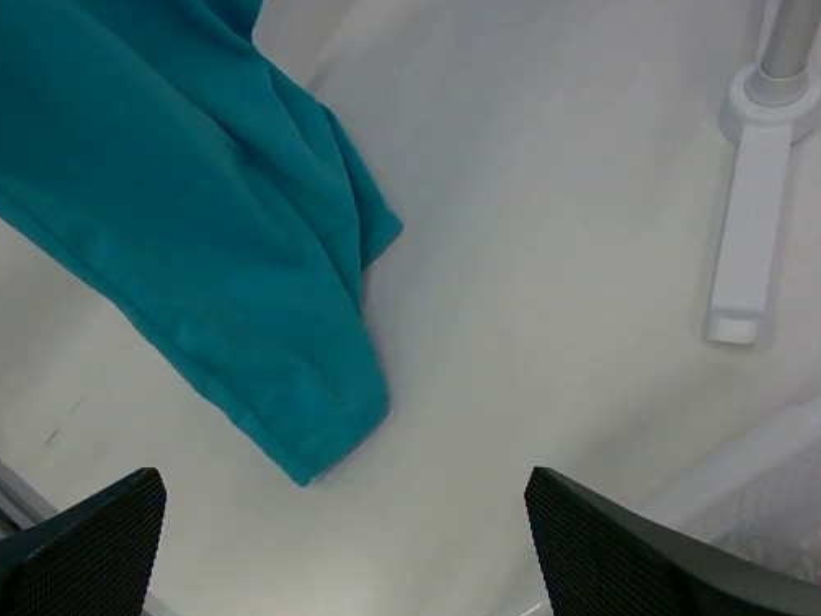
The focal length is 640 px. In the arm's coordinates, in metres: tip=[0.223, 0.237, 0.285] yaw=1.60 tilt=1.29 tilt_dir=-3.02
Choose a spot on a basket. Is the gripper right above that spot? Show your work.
Basket: pixel (785, 486)
Where the gripper would land: (486, 596)
Error right in the picture ≈ 0.151 m
Error up in the picture ≈ 0.036 m
Picture right, in the arm's axes = (cos(yaw), sin(yaw)) = (cos(1.60), sin(1.60)) = (-0.029, 1.000)
Picture up, in the arm's axes = (-sin(yaw), cos(yaw)) = (-1.000, -0.029)
Move = error right · picture right + error up · picture up = 0.151 · (-0.029, 1.000) + 0.036 · (-1.000, -0.029) = (-0.040, 0.150) m
Target = tip + move = (0.223, 0.237) + (-0.040, 0.150) = (0.183, 0.387) m
Length of the move = √((-0.040)² + 0.150²) = 0.155 m
Lined up (within 0.02 m)? 0.155 ≥ 0.02, so no
